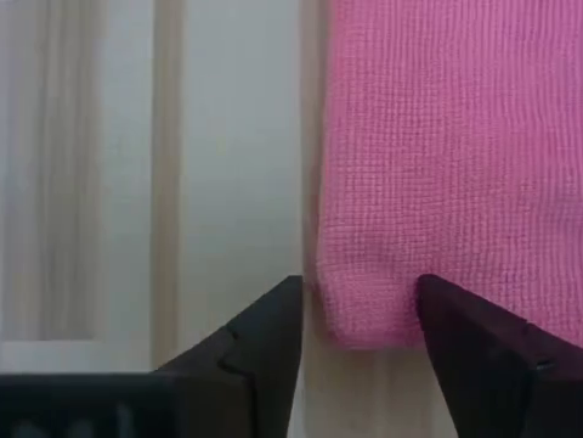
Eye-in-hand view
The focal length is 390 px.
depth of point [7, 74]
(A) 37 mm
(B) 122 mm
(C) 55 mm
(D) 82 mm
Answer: (B) 122 mm
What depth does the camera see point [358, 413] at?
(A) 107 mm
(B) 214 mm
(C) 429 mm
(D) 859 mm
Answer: (A) 107 mm
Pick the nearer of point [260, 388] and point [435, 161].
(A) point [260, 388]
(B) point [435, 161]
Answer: (A) point [260, 388]
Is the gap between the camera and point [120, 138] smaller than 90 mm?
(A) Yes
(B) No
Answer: (B) No
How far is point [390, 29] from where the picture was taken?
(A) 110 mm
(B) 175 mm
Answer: (A) 110 mm
